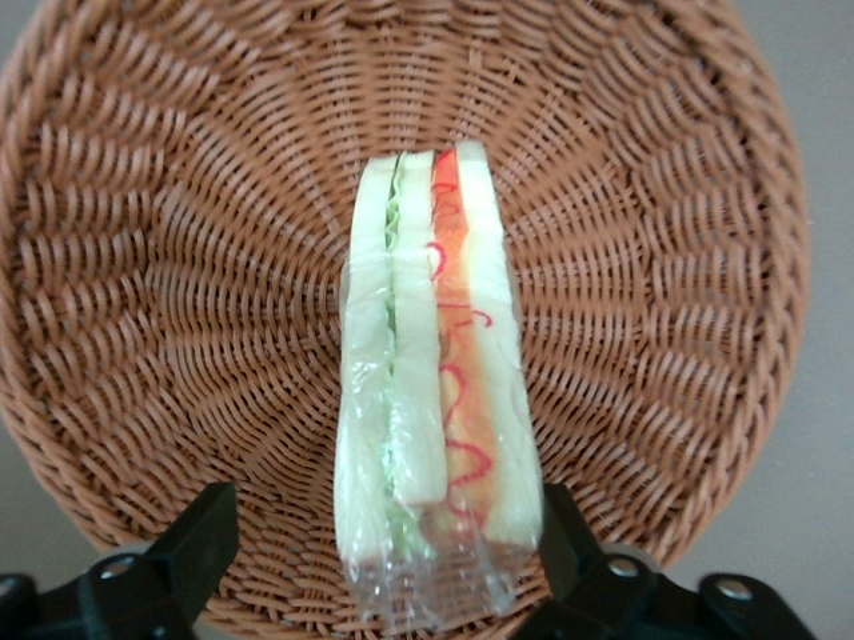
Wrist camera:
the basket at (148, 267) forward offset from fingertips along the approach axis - 7.6 centimeters
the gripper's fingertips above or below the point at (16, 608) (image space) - above
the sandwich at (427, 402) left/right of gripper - right
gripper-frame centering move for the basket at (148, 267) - left by 11.2 centimeters / up by 6.7 centimeters
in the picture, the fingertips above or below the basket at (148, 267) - below
